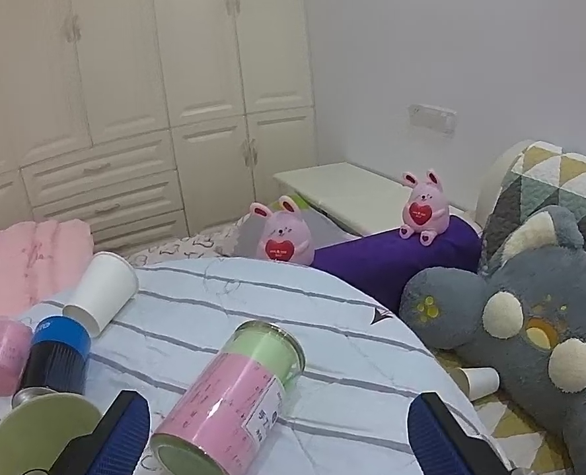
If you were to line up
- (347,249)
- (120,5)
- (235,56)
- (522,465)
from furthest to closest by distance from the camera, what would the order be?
(235,56)
(120,5)
(347,249)
(522,465)

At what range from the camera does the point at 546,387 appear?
58.0 cm

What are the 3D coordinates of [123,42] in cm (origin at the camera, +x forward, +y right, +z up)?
(167.7, -78.5, 96.2)

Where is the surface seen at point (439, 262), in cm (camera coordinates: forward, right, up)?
(88.4, 33.3, -5.0)

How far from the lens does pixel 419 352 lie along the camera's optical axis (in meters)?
0.373

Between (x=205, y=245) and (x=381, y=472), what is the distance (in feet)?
4.799

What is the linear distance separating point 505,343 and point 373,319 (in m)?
0.425

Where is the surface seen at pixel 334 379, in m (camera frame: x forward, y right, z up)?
(0.343, 0.038, -0.125)

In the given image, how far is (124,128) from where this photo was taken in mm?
1833

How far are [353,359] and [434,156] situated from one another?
1.216m

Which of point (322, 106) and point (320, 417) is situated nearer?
point (320, 417)

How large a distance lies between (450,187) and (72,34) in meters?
1.775

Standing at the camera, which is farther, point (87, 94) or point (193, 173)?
point (193, 173)

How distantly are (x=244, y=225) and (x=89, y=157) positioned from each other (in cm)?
94.2

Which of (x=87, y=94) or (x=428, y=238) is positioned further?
(x=87, y=94)

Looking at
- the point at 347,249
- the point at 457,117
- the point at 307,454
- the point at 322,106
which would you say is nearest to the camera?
the point at 307,454

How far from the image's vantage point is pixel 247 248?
4.428 feet

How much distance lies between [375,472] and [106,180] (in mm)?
1959

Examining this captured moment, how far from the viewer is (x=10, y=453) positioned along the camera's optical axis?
0.573 feet

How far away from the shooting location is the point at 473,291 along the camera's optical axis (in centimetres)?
77.5

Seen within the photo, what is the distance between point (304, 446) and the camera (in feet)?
0.907

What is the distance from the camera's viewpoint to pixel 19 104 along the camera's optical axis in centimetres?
155.7

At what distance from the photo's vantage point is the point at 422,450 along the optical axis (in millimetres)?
96
